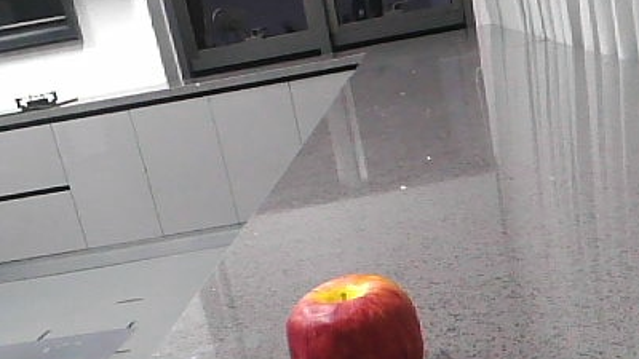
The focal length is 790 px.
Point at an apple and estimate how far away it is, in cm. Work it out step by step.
Position in the image: (355, 327)
Edge pixels: (290, 345), (419, 323)
Size in pixels = √((419 - 290)² + (345 - 323)²) = 131 px
Physical size ≈ 6.8 cm
Depth = focal length · physical size / size in pixels = 790 · 6.8 / 131 = 41.0 cm
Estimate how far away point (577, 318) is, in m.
0.484
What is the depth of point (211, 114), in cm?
391.0
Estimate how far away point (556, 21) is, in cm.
212.0
